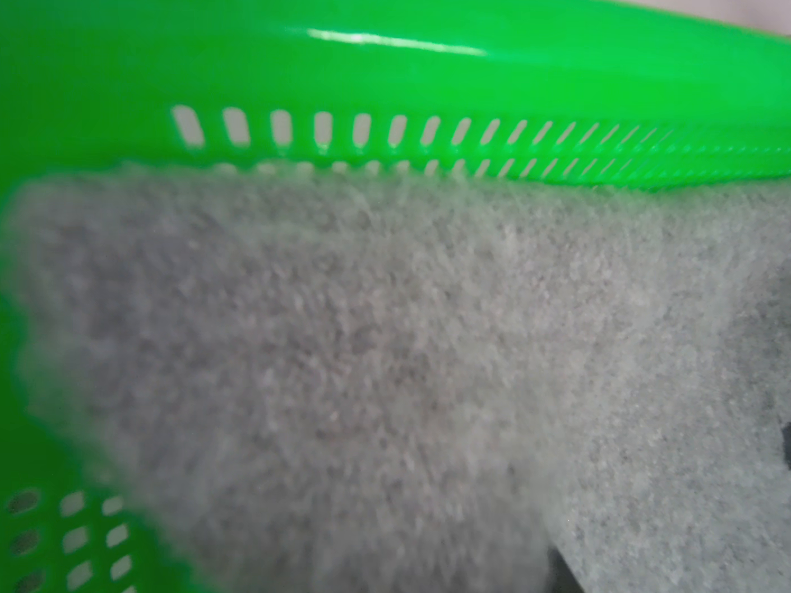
1. Is the green basket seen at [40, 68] located at the right of the gripper, in this picture?
a) Yes b) No
b) No
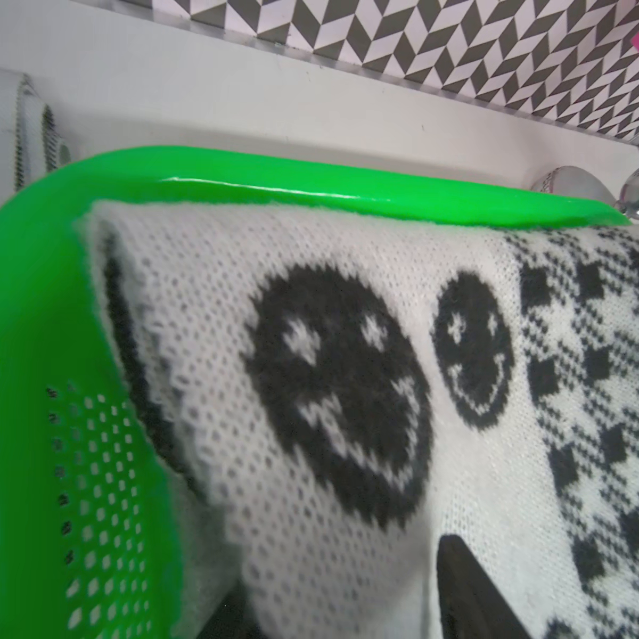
2. Is the knit located at the right of the gripper, in this picture?
a) No b) Yes
b) Yes
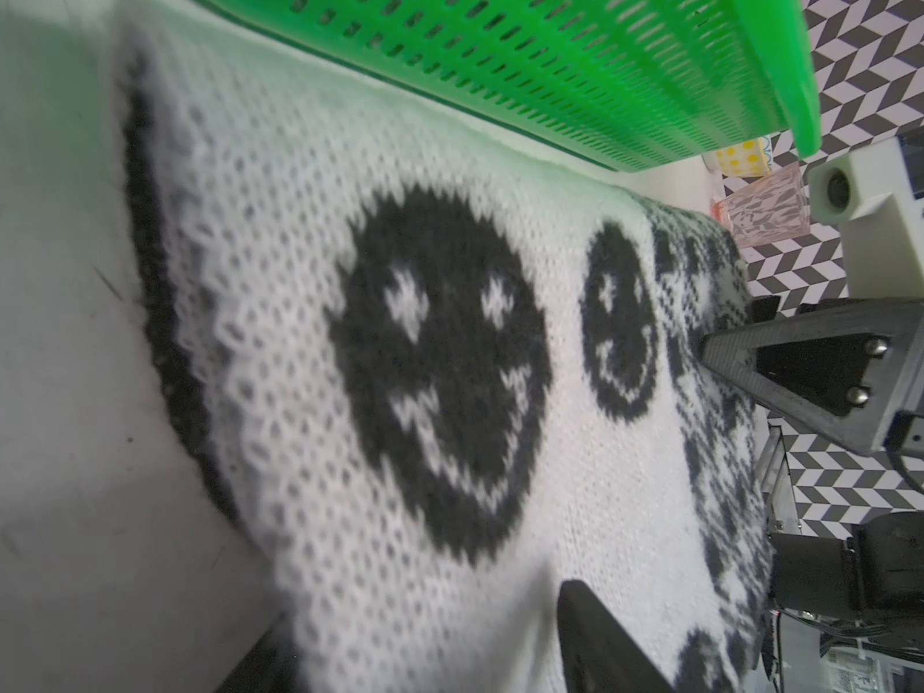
3. Is the green basket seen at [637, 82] located at the right of the gripper, in this picture?
a) Yes b) No
a) Yes
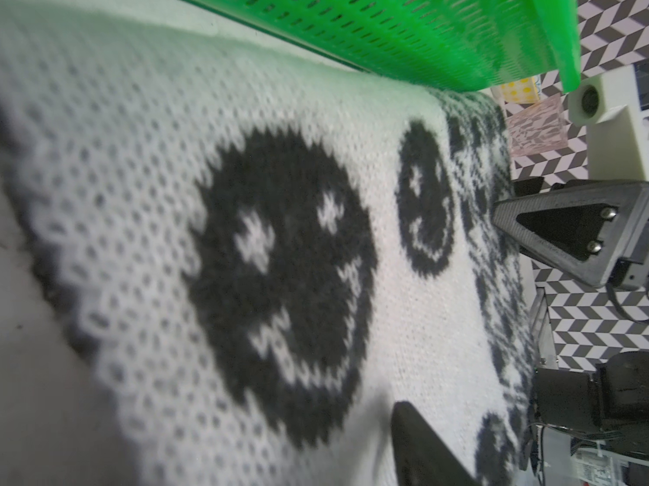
4. Is the green basket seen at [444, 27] located at the right of the gripper, in this picture?
a) No b) Yes
b) Yes
